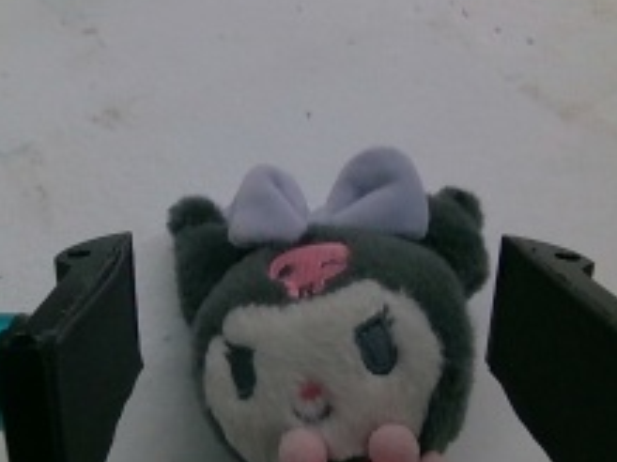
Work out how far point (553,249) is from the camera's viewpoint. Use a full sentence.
From the viewpoint of this photo, point (553,249) is 9.7 cm away.
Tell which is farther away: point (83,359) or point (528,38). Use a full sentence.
From the camera's viewpoint, the farther of point (83,359) and point (528,38) is point (528,38).
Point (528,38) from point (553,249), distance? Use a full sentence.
The distance of point (528,38) from point (553,249) is about 19.6 cm.
